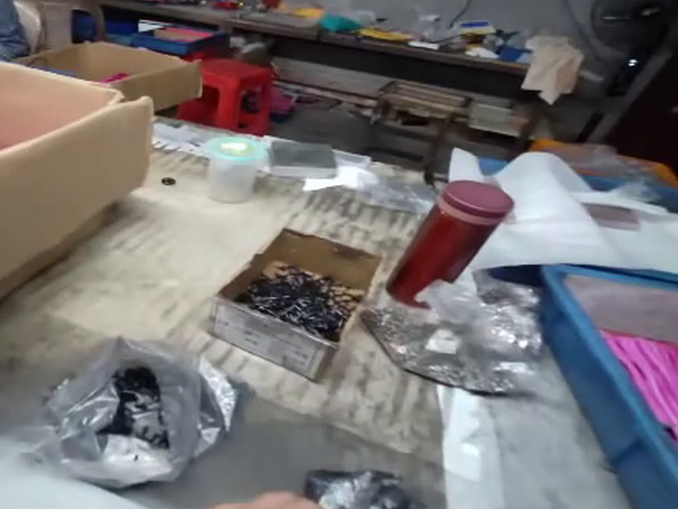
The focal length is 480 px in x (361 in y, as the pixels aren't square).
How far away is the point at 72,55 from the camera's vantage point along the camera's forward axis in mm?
1244

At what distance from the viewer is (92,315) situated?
467 millimetres

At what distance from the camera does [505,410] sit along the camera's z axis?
0.513m

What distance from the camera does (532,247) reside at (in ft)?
2.197

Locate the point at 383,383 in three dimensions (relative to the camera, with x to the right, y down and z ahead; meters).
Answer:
(0.033, 0.147, 0.498)

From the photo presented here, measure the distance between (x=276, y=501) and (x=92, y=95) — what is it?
1.512ft

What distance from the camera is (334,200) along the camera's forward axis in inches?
29.56

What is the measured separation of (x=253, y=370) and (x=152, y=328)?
0.356ft

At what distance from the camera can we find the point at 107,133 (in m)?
0.381

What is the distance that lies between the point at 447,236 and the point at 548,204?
29.3 centimetres

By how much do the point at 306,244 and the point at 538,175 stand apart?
0.407m

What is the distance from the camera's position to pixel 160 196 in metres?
0.655

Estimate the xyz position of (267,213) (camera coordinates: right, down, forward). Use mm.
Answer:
(-101, -75, 685)

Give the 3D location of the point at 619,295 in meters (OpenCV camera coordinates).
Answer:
(0.283, 0.046, 0.612)

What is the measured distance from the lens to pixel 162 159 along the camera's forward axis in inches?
29.69

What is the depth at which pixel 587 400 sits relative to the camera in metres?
0.533
